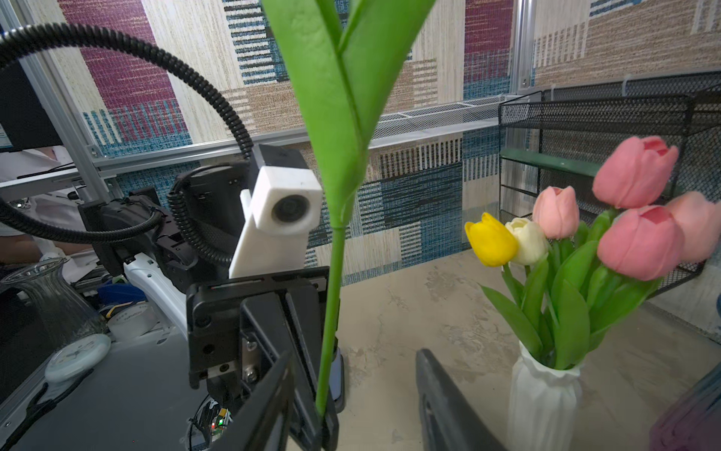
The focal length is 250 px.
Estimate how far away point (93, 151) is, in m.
0.523
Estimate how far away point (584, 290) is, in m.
0.218
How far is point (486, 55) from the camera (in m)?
0.656
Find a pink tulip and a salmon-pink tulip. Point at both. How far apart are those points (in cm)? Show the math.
Pink tulip: at (632, 177), depth ≈ 17.3 cm
Salmon-pink tulip: at (557, 218), depth ≈ 21.9 cm
Difference in the image plane ≈ 3.0 cm
Depth difference = 21.9 - 17.3 = 4.6 cm
Distance = sqrt(difference in the image plane^2 + depth difference^2) = sqrt(3.0^2 + 4.6^2) = 5.5 cm
